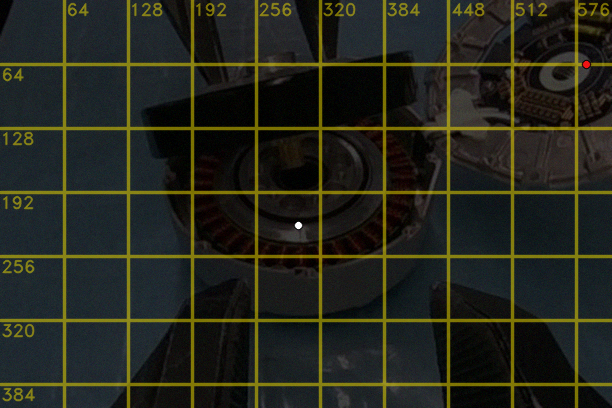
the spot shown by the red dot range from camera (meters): 0.198
